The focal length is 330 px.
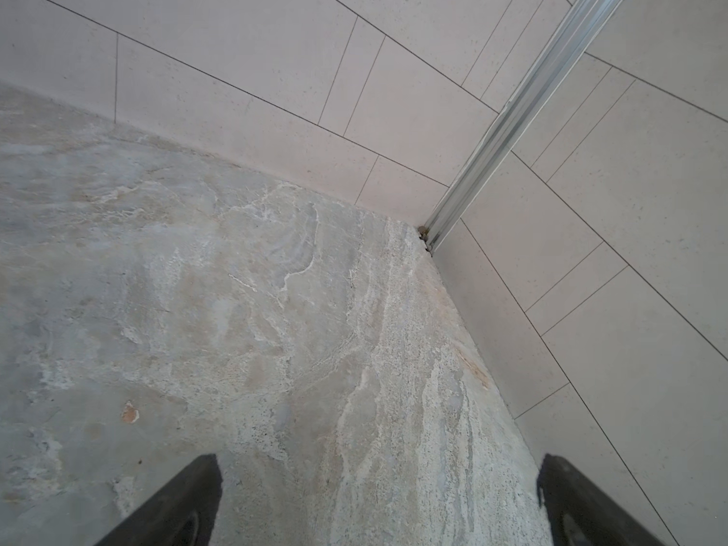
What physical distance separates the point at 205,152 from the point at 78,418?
0.32 metres

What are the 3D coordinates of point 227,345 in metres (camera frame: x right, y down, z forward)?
(-0.099, 0.050, 0.243)

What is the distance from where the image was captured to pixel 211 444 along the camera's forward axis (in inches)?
7.65

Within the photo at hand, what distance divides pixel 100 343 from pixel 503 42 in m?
0.50

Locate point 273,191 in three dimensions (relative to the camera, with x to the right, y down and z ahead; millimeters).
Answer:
(-112, -94, 420)

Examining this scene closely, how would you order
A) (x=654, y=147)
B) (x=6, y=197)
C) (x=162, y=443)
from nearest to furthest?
(x=162, y=443) < (x=6, y=197) < (x=654, y=147)

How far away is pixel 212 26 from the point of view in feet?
1.14

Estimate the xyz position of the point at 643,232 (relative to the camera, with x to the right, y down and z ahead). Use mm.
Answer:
(276, -37, 308)

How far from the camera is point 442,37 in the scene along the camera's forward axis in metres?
0.39

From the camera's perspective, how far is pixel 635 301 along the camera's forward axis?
304 mm

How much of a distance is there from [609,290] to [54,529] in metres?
0.44

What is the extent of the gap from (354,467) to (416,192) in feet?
1.33

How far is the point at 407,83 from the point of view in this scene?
418 millimetres

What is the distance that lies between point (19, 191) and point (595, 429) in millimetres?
534

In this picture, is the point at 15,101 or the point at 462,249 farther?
the point at 462,249

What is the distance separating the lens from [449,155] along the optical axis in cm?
50.2

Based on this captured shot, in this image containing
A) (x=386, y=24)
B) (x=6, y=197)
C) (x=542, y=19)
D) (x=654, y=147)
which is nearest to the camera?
(x=6, y=197)

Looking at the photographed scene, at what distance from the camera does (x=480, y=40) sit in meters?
0.40

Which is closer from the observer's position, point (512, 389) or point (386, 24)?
point (386, 24)

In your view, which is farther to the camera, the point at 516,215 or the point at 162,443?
the point at 516,215

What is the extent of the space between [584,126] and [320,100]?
31.9 cm

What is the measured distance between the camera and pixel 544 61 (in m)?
0.42

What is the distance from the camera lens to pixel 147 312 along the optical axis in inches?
9.22
